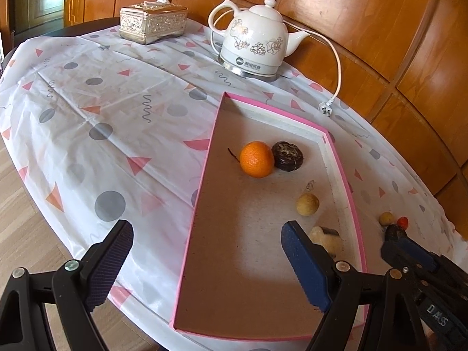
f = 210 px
Based on real dimensions, which is larger, the silver tissue box located at <144, 23> or the small tan fruit located at <307, 204>?
Answer:
The silver tissue box.
Is the orange located at <256, 158> narrower than 2.5 centimetres or not? Yes or no?
Answer:
No.
Which direction on screen, down or up, brings the pink-rimmed tray located at <239, 290> to the small tan fruit located at <307, 204>?
Answer:
Up.
camera-relative depth of the dark round fruit located at <288, 156> versus the pink-rimmed tray located at <239, 290>: closer or farther?
Answer:
Farther.
Which way must the dark round fruit located at <288, 156> move to reach the silver tissue box located at <144, 23>, left or right?
Answer:
Left.
The silver tissue box located at <144, 23>: which way does the white electric kettle have to move to get there, right or left?
Answer:
Left.
On the image's horizontal axis, does the orange located at <256, 158> fall left or right of the silver tissue box located at <144, 23>?
Answer:
Right.
In terms of the image's left and right, which way does the small tan fruit located at <307, 204> go to reach the silver tissue box located at <144, 23>?
Answer:
Left.
